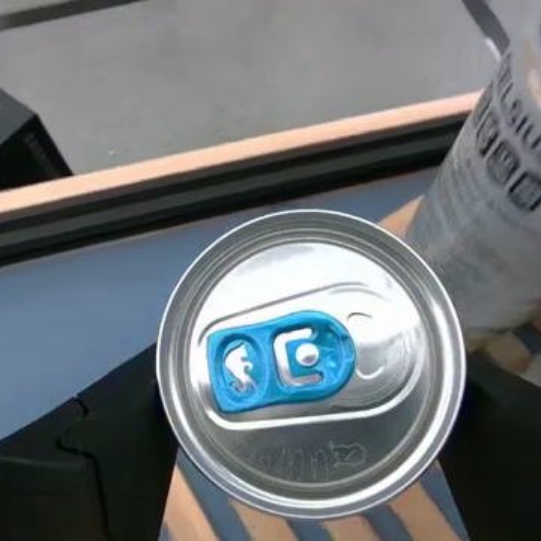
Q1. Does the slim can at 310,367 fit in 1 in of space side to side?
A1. No.

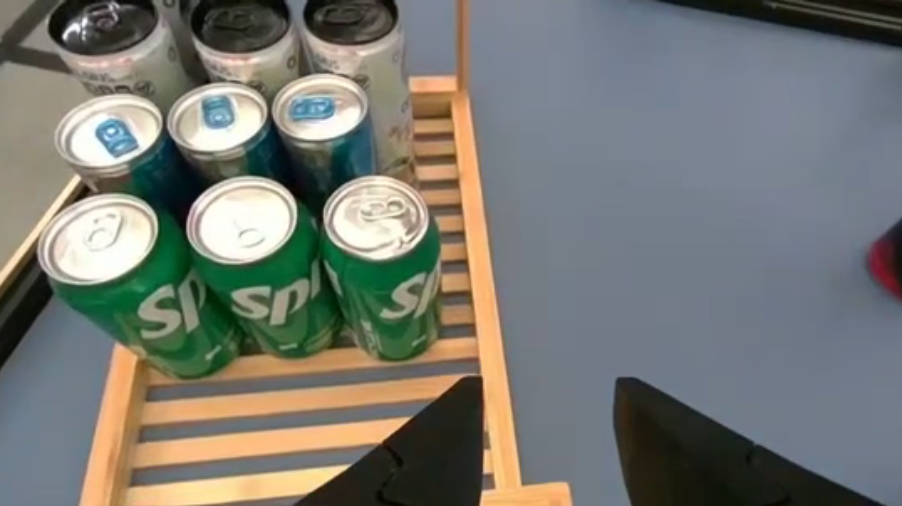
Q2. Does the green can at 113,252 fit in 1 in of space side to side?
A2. No.

